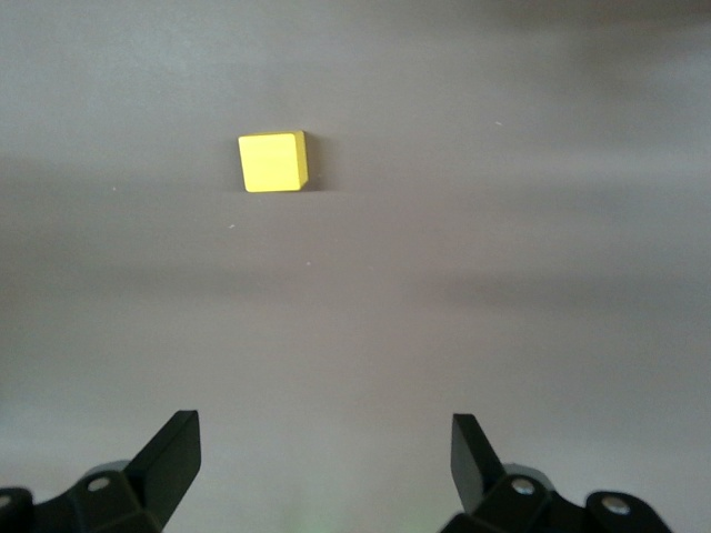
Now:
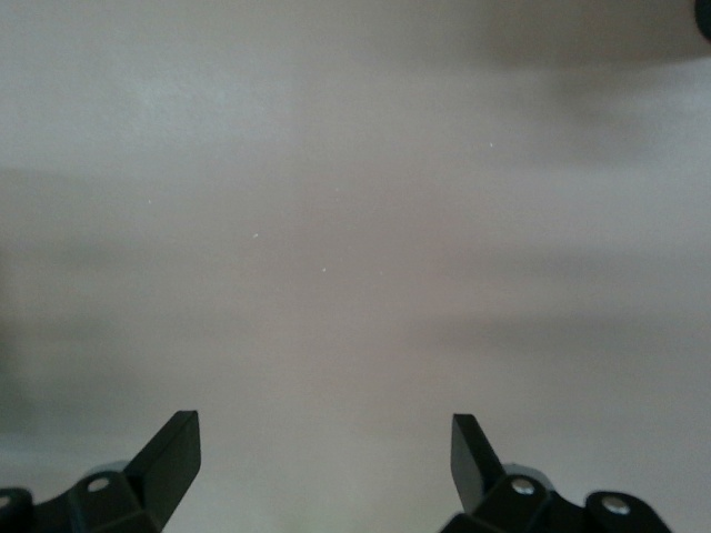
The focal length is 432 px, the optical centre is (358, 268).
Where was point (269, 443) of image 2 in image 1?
[258, 438]
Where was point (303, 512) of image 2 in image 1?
[296, 503]
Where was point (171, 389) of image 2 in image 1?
[154, 384]
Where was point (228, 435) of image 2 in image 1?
[215, 430]
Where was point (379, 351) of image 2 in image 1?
[371, 350]
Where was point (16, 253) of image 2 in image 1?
out of view
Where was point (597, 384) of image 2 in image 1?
[607, 386]
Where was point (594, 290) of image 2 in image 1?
[612, 288]
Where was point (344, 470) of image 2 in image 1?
[337, 465]
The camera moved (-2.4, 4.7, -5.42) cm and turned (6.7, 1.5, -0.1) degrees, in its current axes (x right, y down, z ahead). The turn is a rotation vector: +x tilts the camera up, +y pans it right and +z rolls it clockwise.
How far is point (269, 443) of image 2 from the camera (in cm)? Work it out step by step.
In image 1: (258, 438)
Lens distortion: small
Without the rotation = (258, 438) rotated by (-6.7, -1.5, 0.1) degrees = (240, 501)
Disparity in y = 501 − 443 = 58 px
Pixels from centre = 501 − 268 = 233 px
Depth = (focal length × move down − pixels from centre × move ahead) / disparity = (432 × 4.7 − 233 × (-5.42)) / 58 = (2030.4 − (-1262.86)) / 58 = 3293.26 / 58 = 56.8 cm
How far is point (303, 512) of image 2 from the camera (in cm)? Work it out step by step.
In image 1: (296, 503)
Lens distortion: small
Without the rotation = (296, 503) rotated by (-6.7, -1.5, 0.1) degrees = (279, 574)
Disparity in y = 574 − 512 = 62 px
Pixels from centre = 574 − 268 = 306 px
Depth = (focal length × move down − pixels from centre × move ahead) / disparity = (432 × 4.7 − 306 × (-5.42)) / 62 = (2030.4 − (-1658.52)) / 62 = 3688.92 / 62 = 59.5 cm
